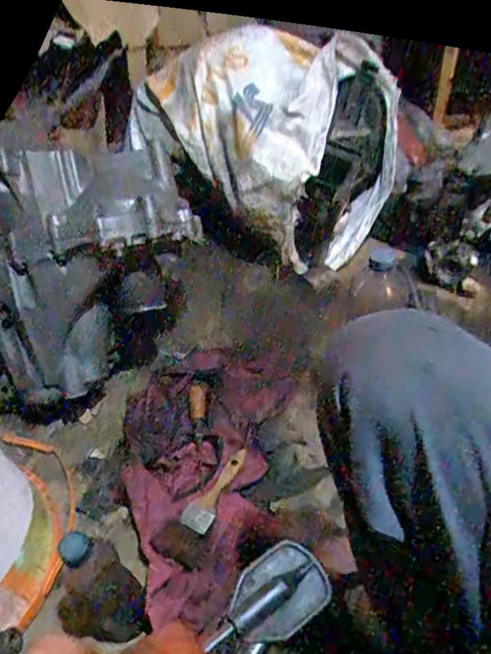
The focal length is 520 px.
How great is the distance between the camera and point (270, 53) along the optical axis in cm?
106.4

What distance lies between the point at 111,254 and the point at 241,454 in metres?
0.37

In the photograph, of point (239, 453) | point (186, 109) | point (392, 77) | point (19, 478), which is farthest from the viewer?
point (186, 109)

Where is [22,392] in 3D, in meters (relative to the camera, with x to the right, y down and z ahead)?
(-0.372, 0.110, 0.867)

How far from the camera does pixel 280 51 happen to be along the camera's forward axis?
1.05 metres

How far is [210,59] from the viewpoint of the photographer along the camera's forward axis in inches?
40.11

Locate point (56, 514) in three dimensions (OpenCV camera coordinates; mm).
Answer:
(-288, 286, 788)

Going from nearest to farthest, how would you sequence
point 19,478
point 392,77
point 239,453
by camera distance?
point 19,478
point 239,453
point 392,77

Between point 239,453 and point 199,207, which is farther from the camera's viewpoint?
point 199,207

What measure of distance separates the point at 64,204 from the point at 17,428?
0.39 metres

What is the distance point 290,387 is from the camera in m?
0.88

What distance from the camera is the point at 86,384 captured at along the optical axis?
880 mm

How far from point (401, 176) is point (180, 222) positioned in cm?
52.8

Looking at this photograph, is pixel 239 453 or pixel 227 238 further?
pixel 227 238

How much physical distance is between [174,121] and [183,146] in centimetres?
5.7

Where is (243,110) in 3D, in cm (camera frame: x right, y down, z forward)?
(-0.5, -42.4, 101.5)

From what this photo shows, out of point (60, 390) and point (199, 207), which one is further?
point (199, 207)

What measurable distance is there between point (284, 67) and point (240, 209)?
0.30 meters

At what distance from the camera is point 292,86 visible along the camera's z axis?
3.410 feet

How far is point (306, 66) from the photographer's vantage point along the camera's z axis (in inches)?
39.91

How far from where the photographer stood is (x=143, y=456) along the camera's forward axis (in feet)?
2.73

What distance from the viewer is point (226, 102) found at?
3.357ft

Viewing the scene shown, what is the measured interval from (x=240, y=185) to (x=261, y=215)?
7.1cm
